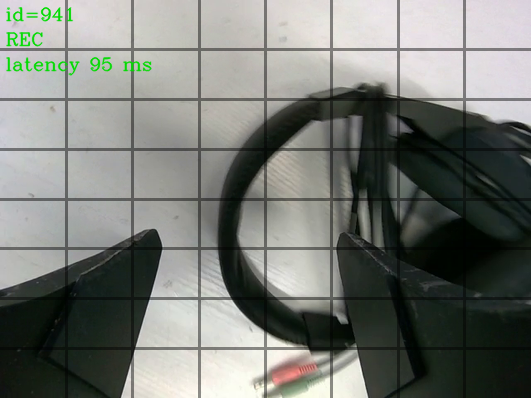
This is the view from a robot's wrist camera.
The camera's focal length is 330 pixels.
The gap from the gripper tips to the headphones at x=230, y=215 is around 5.4 centimeters.
